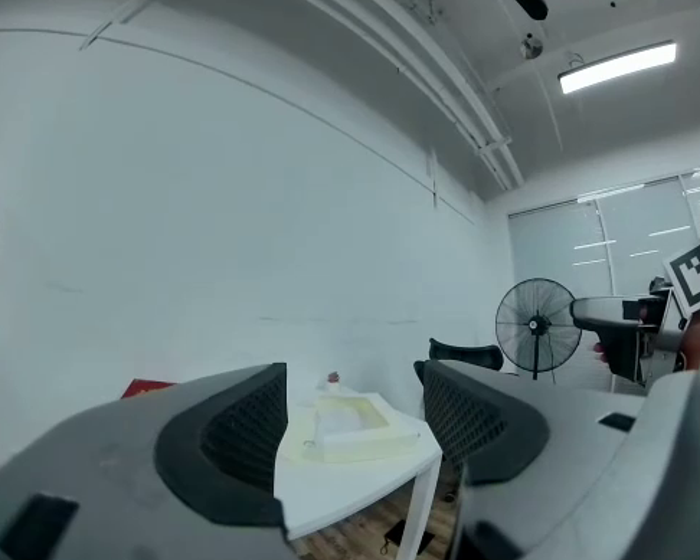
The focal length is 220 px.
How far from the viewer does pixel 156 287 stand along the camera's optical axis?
1.929 feet

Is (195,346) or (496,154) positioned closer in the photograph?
(195,346)

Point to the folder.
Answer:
[344, 432]

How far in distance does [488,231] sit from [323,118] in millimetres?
2411

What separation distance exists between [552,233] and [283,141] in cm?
289.5

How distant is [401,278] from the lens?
132.1 cm

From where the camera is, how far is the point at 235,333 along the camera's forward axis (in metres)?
0.743

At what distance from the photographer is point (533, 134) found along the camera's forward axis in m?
2.029

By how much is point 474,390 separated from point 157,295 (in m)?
0.858

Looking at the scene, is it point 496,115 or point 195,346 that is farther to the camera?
point 496,115

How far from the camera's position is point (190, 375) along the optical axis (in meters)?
0.632

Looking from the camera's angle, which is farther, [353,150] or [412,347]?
[412,347]

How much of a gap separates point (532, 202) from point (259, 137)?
2975 mm

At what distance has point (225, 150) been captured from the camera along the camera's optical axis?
28.81 inches

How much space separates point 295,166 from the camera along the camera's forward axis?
3.055ft

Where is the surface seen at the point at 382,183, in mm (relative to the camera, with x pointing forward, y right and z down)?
(1293, 207, -616)

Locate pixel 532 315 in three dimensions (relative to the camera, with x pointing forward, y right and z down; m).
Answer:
(1.471, 1.488, 0.329)

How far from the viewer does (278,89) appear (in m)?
0.868
